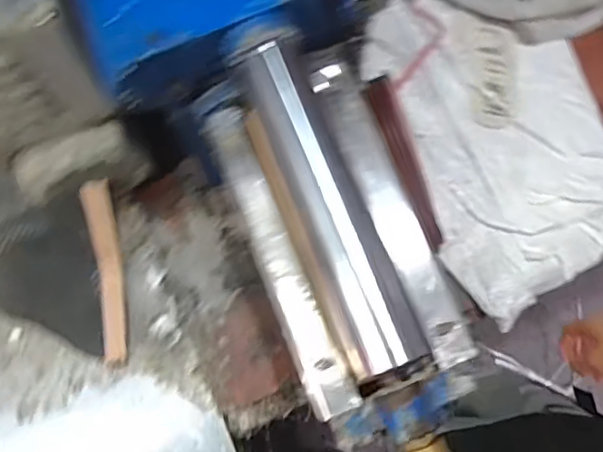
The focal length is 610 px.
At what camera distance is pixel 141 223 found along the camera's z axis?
76.0 cm

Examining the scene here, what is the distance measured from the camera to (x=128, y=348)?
0.730 meters

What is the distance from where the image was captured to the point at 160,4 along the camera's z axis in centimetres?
45.4

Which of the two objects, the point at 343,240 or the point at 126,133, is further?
the point at 126,133

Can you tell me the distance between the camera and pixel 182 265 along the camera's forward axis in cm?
73.3

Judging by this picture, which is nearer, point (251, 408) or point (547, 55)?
point (251, 408)

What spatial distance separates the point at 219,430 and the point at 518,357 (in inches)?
39.71

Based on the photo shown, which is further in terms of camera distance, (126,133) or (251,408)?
(251,408)

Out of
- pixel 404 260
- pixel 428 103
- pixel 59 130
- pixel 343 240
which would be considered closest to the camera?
pixel 343 240

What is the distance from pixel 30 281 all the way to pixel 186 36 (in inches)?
17.12

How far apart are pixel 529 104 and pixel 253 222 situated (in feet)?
1.536

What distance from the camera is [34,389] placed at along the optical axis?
721mm

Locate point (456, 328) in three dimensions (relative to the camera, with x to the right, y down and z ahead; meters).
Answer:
(0.121, 0.080, 0.472)

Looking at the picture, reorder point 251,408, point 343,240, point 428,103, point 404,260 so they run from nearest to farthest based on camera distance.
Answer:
point 343,240 < point 404,260 < point 251,408 < point 428,103

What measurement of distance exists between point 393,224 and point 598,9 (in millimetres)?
547

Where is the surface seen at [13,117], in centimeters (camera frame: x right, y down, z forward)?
(-26.7, -10.1, 56.4)

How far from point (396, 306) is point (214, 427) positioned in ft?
1.258

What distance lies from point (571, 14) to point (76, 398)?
31.41 inches

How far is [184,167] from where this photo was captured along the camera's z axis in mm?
727

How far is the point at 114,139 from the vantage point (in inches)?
25.45

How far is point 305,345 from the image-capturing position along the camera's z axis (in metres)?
0.477

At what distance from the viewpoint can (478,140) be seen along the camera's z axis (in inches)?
30.48

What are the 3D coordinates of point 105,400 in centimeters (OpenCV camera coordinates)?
(-23.0, 20.6, 71.7)
